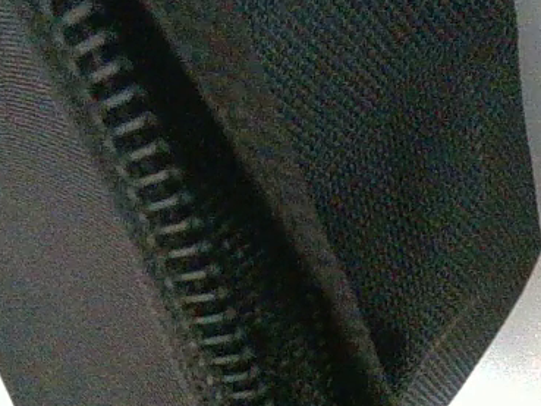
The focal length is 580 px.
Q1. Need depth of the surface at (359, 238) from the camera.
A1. roughly 0.080 m

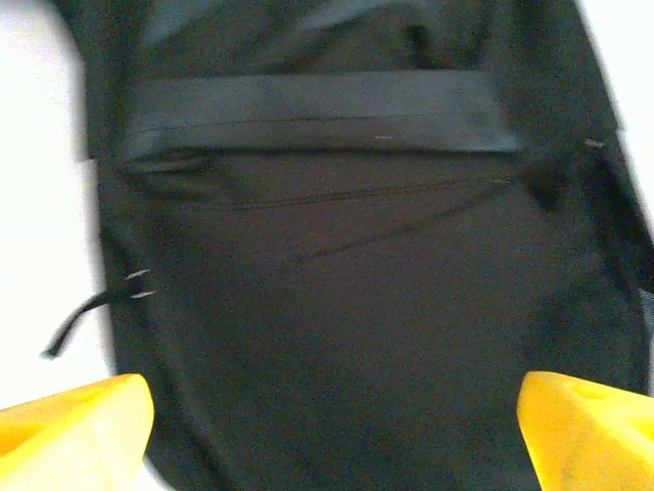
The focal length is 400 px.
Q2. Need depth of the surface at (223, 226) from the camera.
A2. roughly 0.217 m

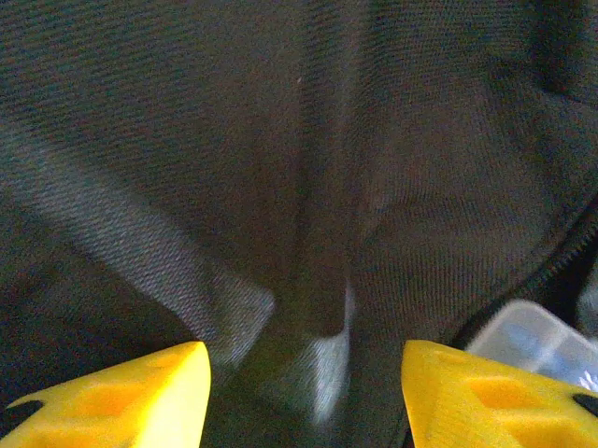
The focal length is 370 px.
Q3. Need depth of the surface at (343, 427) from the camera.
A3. roughly 0.109 m

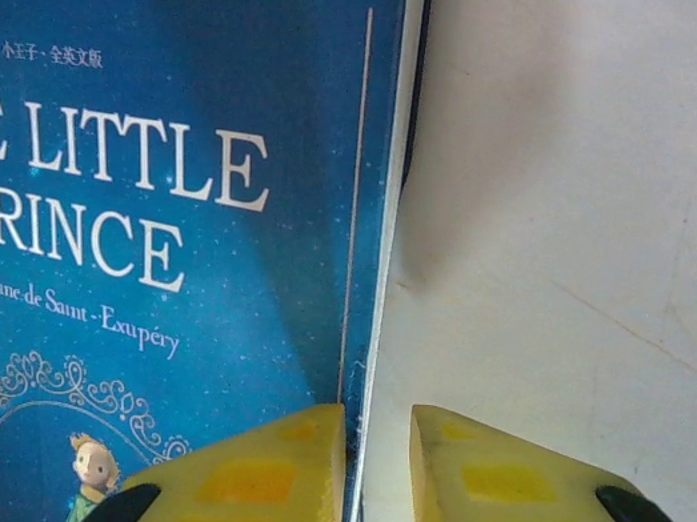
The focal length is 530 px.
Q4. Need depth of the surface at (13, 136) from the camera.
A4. roughly 0.109 m

